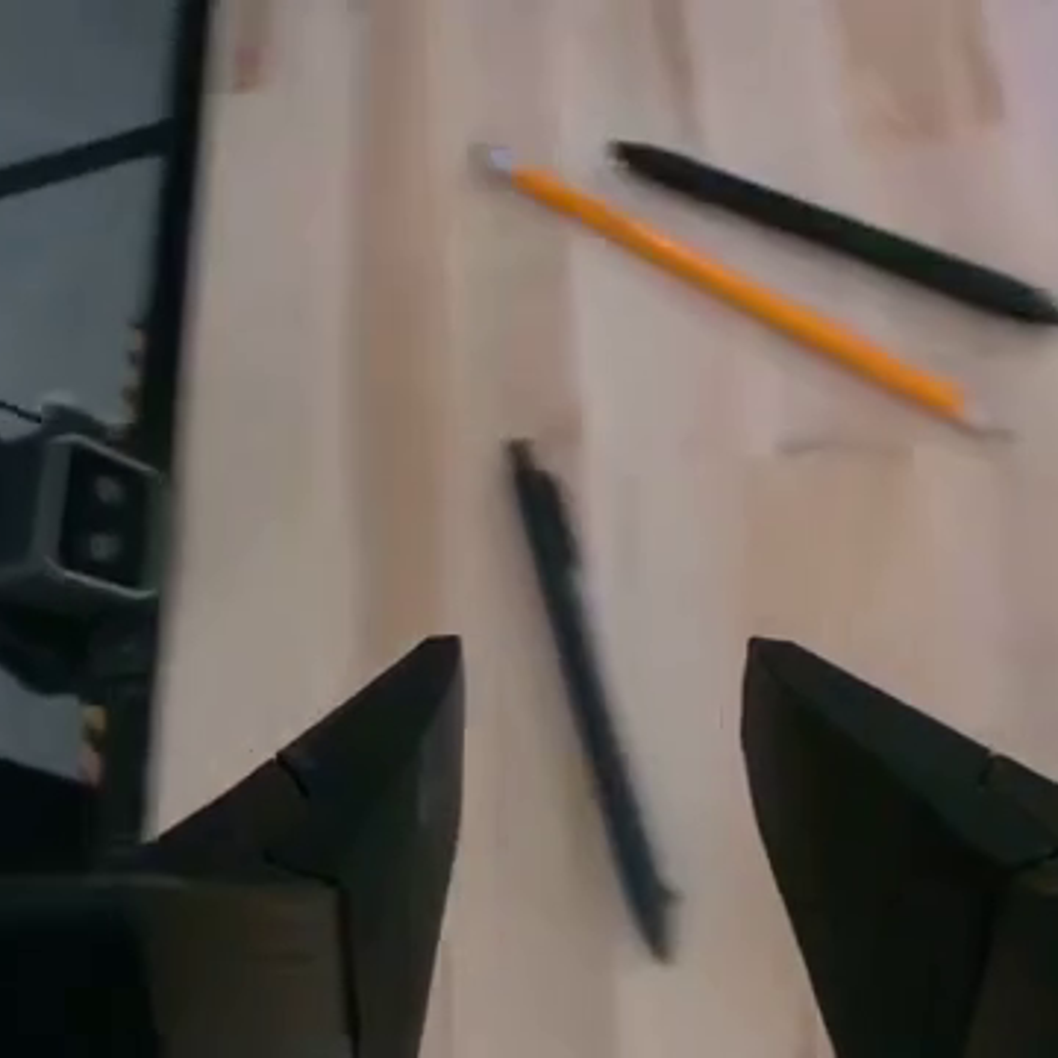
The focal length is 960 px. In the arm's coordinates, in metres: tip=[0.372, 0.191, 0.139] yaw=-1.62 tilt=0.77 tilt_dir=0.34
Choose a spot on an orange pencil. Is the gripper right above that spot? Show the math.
Orange pencil: at (930, 392)
Going straight down, the gripper lands at: (775, 775)
Gap right in the image ≈ 0.048 m
Gap up in the image ≈ 0.097 m
Image right, in the arm's axes = (cos(yaw), sin(yaw)) = (cos(-1.62), sin(-1.62)) = (-0.049, -0.999)
Image up, in the arm's axes = (-sin(yaw), cos(yaw)) = (0.999, -0.049)
Move = gap right × image right + gap up × image up = 0.048 × (-0.049, -0.999) + 0.097 × (0.999, -0.049) = (0.095, -0.053) m
New position = tip + move = (0.372, 0.191) + (0.095, -0.053) = (0.467, 0.138) m
Distance to move = √(0.095² + (-0.053)²) = 0.109 m
Lined up (within 0.02 m)? 0.109 ≥ 0.02, so no
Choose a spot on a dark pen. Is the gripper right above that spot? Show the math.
Dark pen: at (539, 489)
Going straight down, the gripper lands at: (775, 775)
Gap right in the image ≈ -0.060 m
Gap up in the image ≈ 0.082 m
Image right, in the arm's axes = (cos(yaw), sin(yaw)) = (cos(-1.62), sin(-1.62)) = (-0.049, -0.999)
Image up, in the arm's axes = (-sin(yaw), cos(yaw)) = (0.999, -0.049)
Move = gap right × image right + gap up × image up = -0.060 × (-0.049, -0.999) + 0.082 × (0.999, -0.049) = (0.085, 0.056) m
New position = tip + move = (0.372, 0.191) + (0.085, 0.056) = (0.457, 0.247) m
Distance to move = √(0.085² + 0.056²) = 0.102 m
Lined up (within 0.02 m)? 0.102 ≥ 0.02, so no
